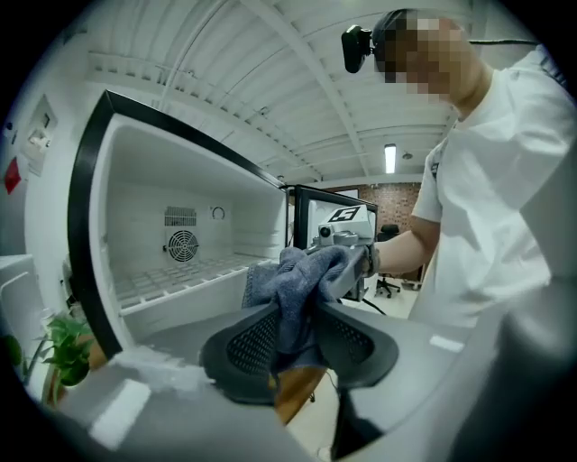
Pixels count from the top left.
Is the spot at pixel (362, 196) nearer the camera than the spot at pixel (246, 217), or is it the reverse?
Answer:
It's the spot at pixel (246, 217).
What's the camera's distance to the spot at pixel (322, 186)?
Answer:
The spot at pixel (322, 186) sits about 4.19 m away.
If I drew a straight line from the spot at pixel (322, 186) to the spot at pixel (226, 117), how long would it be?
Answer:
3.25 m
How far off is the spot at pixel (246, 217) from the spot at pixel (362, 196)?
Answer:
Roughly 3.77 m.
